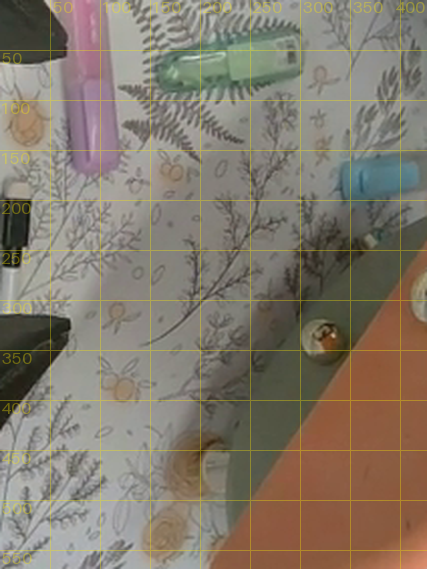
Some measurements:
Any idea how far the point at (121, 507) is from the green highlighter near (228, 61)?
242 millimetres

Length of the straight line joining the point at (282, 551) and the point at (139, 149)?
227 millimetres

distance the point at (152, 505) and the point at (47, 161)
194 millimetres

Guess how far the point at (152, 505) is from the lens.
441 millimetres

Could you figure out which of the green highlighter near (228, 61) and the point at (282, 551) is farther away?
the green highlighter near (228, 61)

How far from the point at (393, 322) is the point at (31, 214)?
195 millimetres

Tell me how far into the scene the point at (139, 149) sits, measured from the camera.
403 millimetres

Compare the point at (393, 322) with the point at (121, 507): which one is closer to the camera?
the point at (393, 322)

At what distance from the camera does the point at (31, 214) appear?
381 millimetres

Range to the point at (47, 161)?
380 millimetres

